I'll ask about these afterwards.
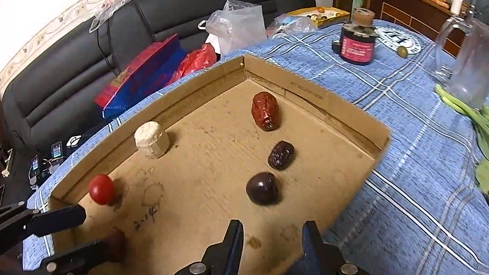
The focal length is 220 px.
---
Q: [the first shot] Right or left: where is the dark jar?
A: right
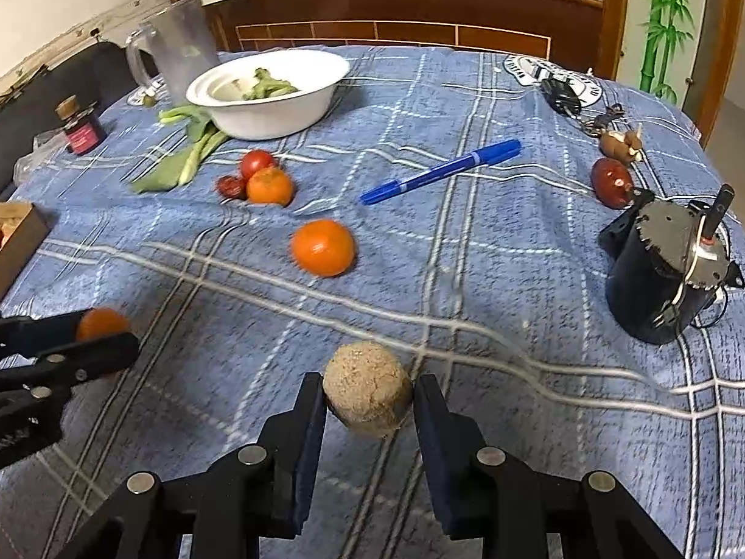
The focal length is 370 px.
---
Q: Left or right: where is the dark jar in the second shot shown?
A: left
